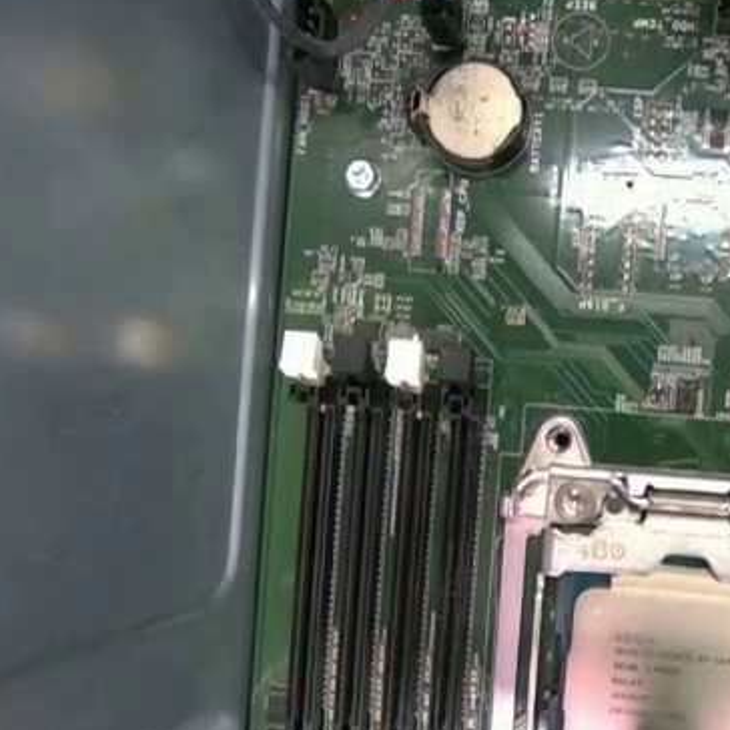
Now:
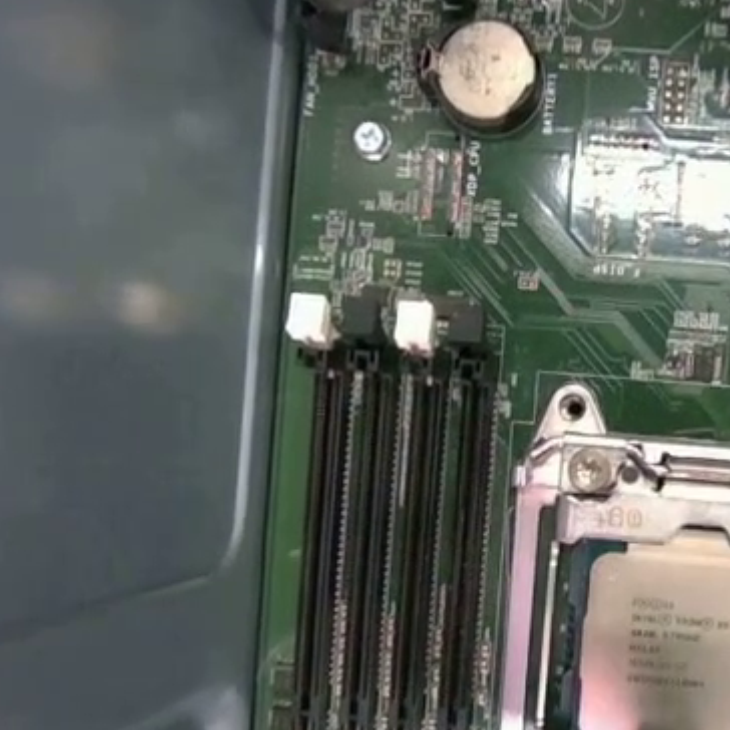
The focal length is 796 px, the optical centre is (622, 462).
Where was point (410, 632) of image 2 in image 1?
[400, 659]
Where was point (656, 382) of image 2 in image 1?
[640, 414]
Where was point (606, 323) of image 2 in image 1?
[591, 358]
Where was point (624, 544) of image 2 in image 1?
[608, 577]
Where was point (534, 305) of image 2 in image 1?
[521, 340]
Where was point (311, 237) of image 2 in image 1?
[304, 272]
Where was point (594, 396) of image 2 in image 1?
[580, 428]
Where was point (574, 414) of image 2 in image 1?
[560, 445]
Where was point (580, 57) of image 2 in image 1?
[566, 97]
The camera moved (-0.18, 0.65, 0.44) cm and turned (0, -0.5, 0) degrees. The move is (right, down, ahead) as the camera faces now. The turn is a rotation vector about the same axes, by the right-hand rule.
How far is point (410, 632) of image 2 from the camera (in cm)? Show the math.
Match in image 1: (400, 659)
Lens distortion: small
Corrected for the turn = (400, 659) rotated by (0, 0.5, 0) degrees = (407, 659)
Shift in y = 659 - 632 = 27 px
Pixels from centre = 659 - 462 = 197 px
Depth = (focal length · move down - pixels from centre · move ahead) / shift = (796 · 0.65 - 197 · 0.44) / 27 = (517.4 - 86.68) / 27 = 430.72 / 27 = 16.0 cm
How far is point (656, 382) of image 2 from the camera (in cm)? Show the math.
Match in image 1: (640, 414)
Lens distortion: small
Corrected for the turn = (640, 414) rotated by (0, 0.5, 0) degrees = (647, 414)
Shift in y = 414 - 382 = 32 px
Pixels from centre = 414 - 462 = -48 px
Depth = (focal length · move down - pixels from centre · move ahead) / shift = (796 · 0.65 - (-48) · 0.44) / 32 = (517.4 - (-21.12)) / 32 = 538.52 / 32 = 16.8 cm
